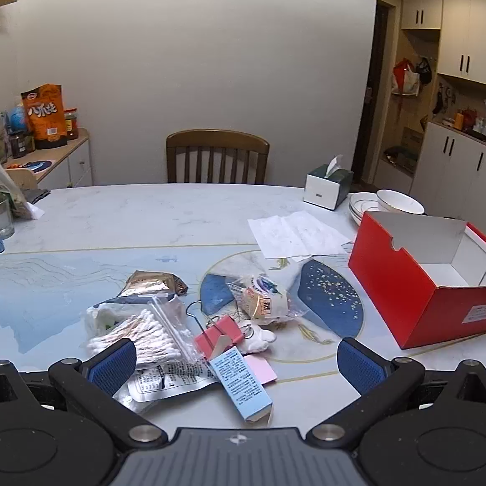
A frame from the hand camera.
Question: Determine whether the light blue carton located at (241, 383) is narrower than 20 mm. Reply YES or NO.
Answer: NO

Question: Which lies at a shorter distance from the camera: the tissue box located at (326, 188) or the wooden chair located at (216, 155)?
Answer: The tissue box is the nearer one.

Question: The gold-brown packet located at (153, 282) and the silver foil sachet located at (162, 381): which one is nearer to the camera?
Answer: Should be the silver foil sachet.

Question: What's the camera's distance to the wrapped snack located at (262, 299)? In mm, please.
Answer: I'd say 377 mm.

